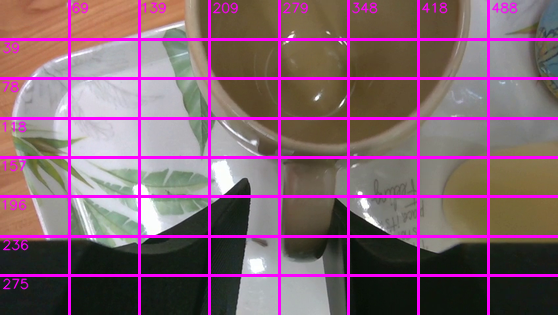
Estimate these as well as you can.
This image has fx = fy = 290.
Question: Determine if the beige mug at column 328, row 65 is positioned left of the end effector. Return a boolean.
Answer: False

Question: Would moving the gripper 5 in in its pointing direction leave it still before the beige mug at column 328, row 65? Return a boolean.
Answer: False

